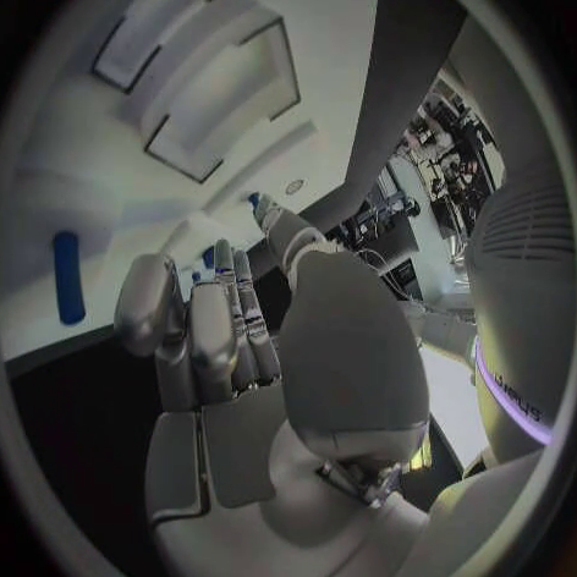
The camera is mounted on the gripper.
* **the surface at <263, 165> to the surface at <363, 172> dist:** 22.3 centimeters
* **the surface at <360, 157> range from camera:** 18.9 centimeters
* **nearest to cam (the surface at <363, 172>|the surface at <401, 215>):** the surface at <363, 172>
* **real distance the surface at <360, 157> to the surface at <269, 157>:** 15.3 centimeters
* **the surface at <269, 157> z distance from camera:** 11.0 centimeters
* **the surface at <183, 169> range from camera:** 6.2 centimeters
* **larger camera distance the surface at <263, 165> or the surface at <417, 322>:** the surface at <417, 322>
